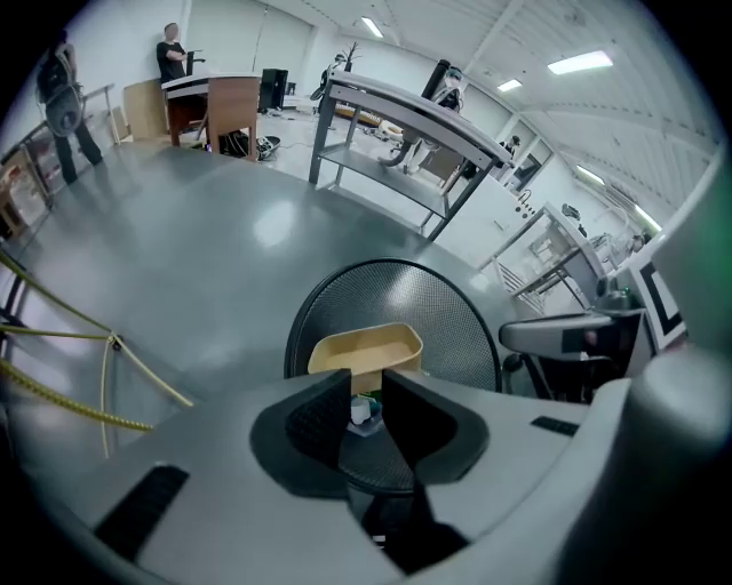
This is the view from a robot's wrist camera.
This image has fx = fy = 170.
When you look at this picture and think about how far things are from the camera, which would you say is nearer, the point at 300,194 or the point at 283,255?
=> The point at 283,255 is nearer the lens.
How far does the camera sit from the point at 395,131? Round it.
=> It's roughly 363 cm from the lens.
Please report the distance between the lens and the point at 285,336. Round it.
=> It's 36 cm away.
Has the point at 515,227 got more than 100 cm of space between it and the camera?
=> Yes
